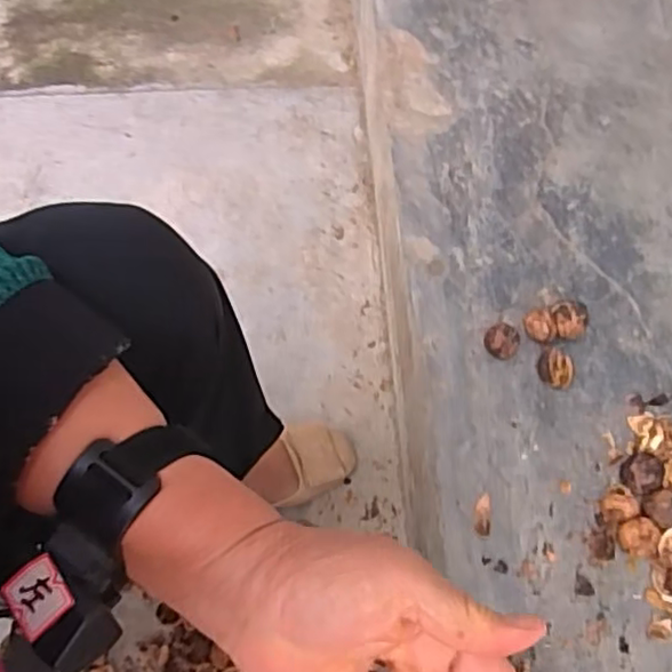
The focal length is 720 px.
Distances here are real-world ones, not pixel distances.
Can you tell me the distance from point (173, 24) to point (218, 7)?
7.6 centimetres

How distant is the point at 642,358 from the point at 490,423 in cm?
16.2

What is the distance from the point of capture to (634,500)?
59.1 centimetres

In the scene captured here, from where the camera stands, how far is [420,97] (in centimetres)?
79.8

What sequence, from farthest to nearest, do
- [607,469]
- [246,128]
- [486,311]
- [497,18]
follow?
[246,128] → [497,18] → [486,311] → [607,469]

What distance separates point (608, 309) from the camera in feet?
2.274

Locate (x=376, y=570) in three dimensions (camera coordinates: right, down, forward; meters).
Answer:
(0.015, 0.090, 0.274)

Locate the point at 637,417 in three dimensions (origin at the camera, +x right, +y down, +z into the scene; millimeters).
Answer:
(270, 73, 643)

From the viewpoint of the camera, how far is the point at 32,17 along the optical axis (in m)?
1.078

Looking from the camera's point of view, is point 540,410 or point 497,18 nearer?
point 540,410

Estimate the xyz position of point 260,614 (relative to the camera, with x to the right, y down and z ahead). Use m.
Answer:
(-0.030, 0.110, 0.283)

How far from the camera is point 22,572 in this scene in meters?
0.300

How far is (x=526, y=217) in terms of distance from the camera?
2.414ft

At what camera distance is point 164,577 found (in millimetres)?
296

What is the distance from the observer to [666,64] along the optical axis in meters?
0.828

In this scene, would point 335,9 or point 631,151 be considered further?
point 335,9

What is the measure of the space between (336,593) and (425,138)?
23.79 inches

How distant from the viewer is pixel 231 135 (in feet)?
3.301

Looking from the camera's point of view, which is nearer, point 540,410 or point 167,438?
point 167,438

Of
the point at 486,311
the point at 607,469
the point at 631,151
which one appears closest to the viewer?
the point at 607,469

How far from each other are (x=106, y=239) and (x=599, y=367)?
46.2 cm

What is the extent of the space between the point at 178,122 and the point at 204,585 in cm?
84.3

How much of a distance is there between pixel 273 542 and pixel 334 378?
0.573m
